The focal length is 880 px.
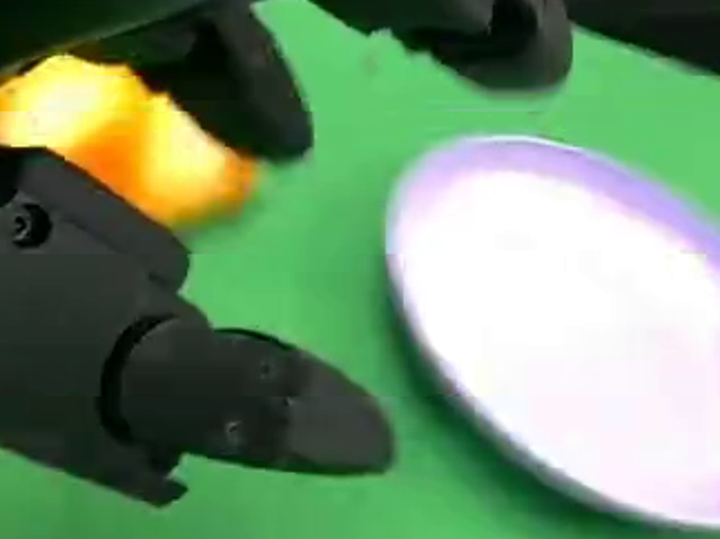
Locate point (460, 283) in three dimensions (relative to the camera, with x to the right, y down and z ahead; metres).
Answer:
(0.040, 0.005, 0.348)

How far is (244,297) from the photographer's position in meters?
0.313

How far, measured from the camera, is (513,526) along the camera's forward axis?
0.287 m

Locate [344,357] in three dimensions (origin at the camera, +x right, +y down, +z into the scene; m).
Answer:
(-0.005, 0.030, 0.310)

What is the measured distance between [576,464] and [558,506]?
1.7 cm

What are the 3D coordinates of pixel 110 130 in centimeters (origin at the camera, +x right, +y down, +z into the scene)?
(-8.6, -4.9, 30.5)

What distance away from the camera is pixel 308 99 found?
0.407 m

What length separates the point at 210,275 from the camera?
12.37 inches

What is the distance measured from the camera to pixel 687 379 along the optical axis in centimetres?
35.9

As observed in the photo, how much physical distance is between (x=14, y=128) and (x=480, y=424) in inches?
7.27

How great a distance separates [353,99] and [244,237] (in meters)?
0.119

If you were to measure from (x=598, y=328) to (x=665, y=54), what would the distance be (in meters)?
0.733

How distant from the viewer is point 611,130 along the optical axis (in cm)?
48.7

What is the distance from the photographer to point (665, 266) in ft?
1.315

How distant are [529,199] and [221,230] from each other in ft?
0.478

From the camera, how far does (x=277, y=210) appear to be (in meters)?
0.349

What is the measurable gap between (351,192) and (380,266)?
0.041m

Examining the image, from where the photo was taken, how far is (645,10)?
0.958m
